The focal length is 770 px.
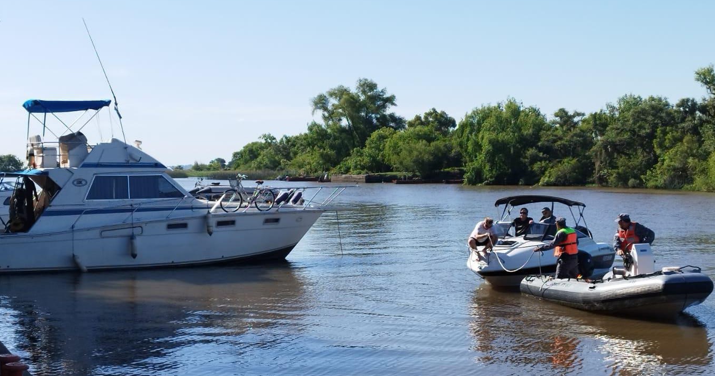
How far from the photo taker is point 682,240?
2747cm

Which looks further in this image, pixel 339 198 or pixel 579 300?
pixel 339 198

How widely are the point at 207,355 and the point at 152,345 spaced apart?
118 centimetres

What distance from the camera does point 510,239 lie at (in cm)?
1900

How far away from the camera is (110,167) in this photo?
21.0 meters

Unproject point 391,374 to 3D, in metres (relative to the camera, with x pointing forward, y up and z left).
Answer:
(11.13, -2.69, -0.48)

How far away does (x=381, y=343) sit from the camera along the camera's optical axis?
12.9 metres

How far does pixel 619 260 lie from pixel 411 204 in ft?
97.3

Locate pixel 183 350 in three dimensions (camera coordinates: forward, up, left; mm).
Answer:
(12541, -2653, 2845)

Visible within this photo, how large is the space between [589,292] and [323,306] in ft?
17.8

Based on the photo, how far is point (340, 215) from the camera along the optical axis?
138 feet

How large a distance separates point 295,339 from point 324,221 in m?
25.3

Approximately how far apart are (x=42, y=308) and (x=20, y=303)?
84 cm

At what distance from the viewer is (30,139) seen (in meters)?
21.8

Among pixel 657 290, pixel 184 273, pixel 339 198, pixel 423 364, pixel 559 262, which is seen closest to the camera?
pixel 423 364

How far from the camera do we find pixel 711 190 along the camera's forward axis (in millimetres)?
62224

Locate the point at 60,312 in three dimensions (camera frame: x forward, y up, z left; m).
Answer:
(15.52, -2.53, 6.03)

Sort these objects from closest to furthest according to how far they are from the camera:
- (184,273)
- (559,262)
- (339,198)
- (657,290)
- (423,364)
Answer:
(423,364) → (657,290) → (559,262) → (184,273) → (339,198)

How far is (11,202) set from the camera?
21.5 meters

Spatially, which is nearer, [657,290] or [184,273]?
[657,290]

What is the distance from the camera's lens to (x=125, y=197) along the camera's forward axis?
21.0m

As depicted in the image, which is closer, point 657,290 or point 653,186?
point 657,290

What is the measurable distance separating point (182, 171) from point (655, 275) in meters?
19.3
